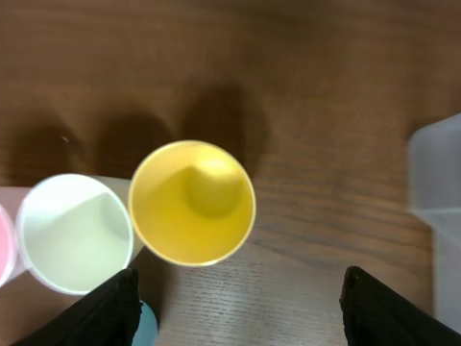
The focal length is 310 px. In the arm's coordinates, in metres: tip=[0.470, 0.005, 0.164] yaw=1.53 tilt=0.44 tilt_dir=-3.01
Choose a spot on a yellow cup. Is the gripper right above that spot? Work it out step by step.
Yellow cup: at (191, 192)
Spot straight below the gripper: (243, 225)
Gap right in the image ≈ -0.050 m
Gap up in the image ≈ 0.012 m
Image right, in the arm's axes = (cos(yaw), sin(yaw)) = (cos(1.53), sin(1.53)) = (0.041, 0.999)
Image up, in the arm's axes = (-sin(yaw), cos(yaw)) = (-0.999, 0.041)
Move = gap right * image right + gap up * image up = -0.050 * (0.041, 0.999) + 0.012 * (-0.999, 0.041) = (-0.014, -0.049) m
Goal = tip + move = (0.470, 0.005) + (-0.014, -0.049) = (0.456, -0.044) m
Distance to move = sqrt((-0.014)^2 + (-0.049)^2) = 0.051 m
Lined up (within 0.02 m)? 0.051 >= 0.02, so no
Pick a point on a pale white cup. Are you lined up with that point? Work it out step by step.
Pale white cup: at (74, 229)
Spot straight below the gripper: (243, 225)
Gap right in the image ≈ -0.132 m
Gap up in the image ≈ -0.014 m
Image right, in the arm's axes = (cos(yaw), sin(yaw)) = (cos(1.53), sin(1.53)) = (0.041, 0.999)
Image up, in the arm's axes = (-sin(yaw), cos(yaw)) = (-0.999, 0.041)
Move = gap right * image right + gap up * image up = -0.132 * (0.041, 0.999) + (-0.014) * (-0.999, 0.041) = (0.009, -0.132) m
Goal = tip + move = (0.470, 0.005) + (0.009, -0.132) = (0.479, -0.127) m
Distance to move = sqrt(0.009^2 + (-0.132)^2) = 0.132 m
Lined up (within 0.02 m)? 0.132 >= 0.02, so no
